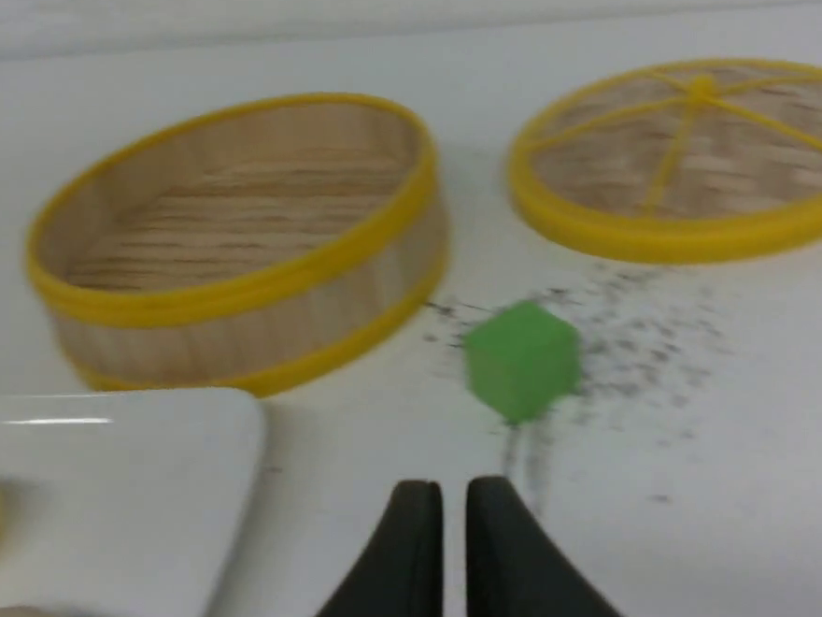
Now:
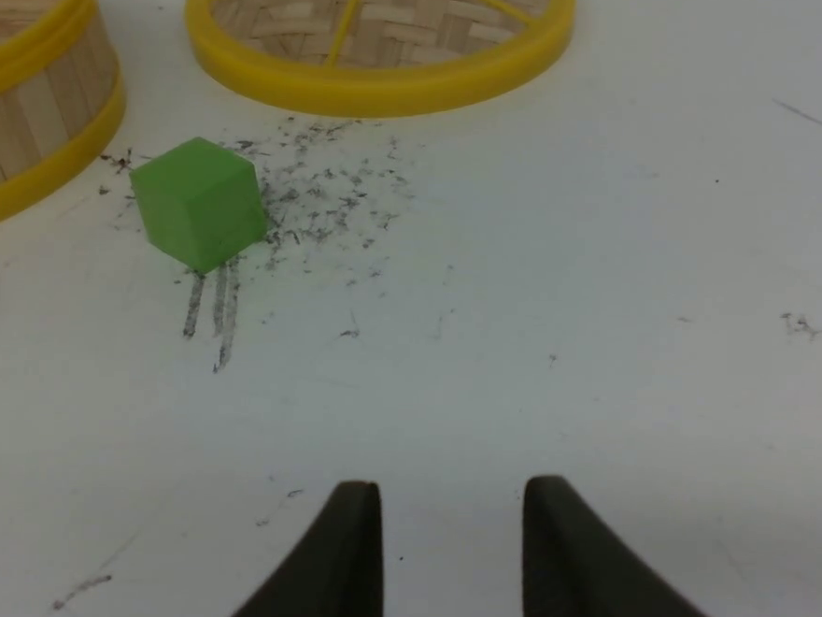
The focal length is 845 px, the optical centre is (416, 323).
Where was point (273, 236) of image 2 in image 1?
[582, 389]
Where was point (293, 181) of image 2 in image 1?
[603, 332]
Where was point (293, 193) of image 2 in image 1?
[603, 345]
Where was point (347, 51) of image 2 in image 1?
[659, 201]
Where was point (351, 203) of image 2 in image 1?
[662, 356]
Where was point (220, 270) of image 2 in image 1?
[533, 423]
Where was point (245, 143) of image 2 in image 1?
[555, 291]
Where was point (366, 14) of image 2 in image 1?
[685, 165]
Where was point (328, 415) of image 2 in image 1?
[642, 592]
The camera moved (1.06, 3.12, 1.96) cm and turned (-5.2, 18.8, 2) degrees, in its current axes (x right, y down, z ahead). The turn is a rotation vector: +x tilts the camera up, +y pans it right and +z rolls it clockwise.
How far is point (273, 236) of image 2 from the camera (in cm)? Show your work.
Match in image 1: (582, 389)
Lens distortion: small
Corrected for the turn = (582, 389) rotated by (5.2, -18.8, -2) degrees = (303, 310)
Parallax in y = 310 - 236 = 74 px
Pixels from centre = 310 - 323 = -13 px
Depth = (focal length × move down - pixels from centre × move ahead) / parallax = (845 × 3.12 - (-13) × 1.96) / 74 = (2636.4 - (-25.48)) / 74 = 2661.88 / 74 = 36.0 cm
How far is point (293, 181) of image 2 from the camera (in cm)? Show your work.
Match in image 1: (603, 332)
Lens distortion: small
Corrected for the turn = (603, 332) rotated by (5.2, -18.8, -2) degrees = (321, 253)
Parallax in y = 253 - 181 = 72 px
Pixels from centre = 253 - 323 = -70 px
Depth = (focal length × move down - pixels from centre × move ahead) / parallax = (845 × 3.12 - (-70) × 1.96) / 72 = (2636.4 - (-137.2)) / 72 = 2773.6 / 72 = 38.5 cm
